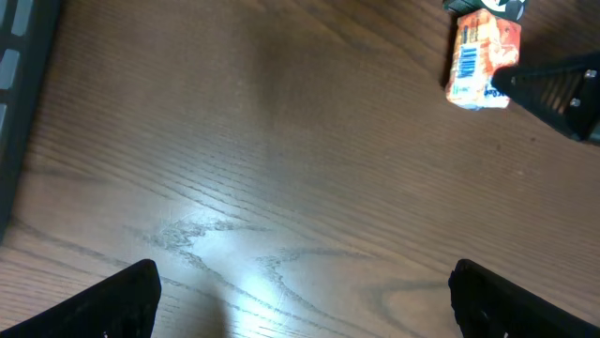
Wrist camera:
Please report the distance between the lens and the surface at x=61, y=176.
250 millimeters.
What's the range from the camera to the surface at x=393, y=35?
Approximately 277 millimeters.
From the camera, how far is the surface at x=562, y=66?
I'd estimate 225 millimeters.
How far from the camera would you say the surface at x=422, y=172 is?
Roughly 300 millimeters.
